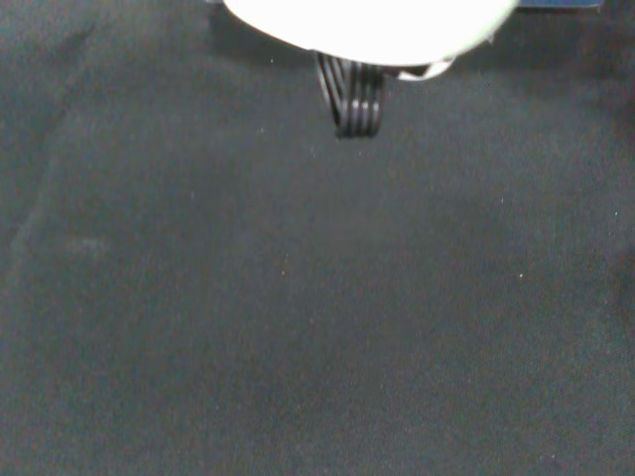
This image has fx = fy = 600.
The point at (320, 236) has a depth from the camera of 227 mm.
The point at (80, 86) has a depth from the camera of 258 mm.
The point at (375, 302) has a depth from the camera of 217 mm.
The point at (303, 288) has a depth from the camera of 221 mm.
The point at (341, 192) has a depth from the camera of 231 mm.
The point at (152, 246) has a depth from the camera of 233 mm.
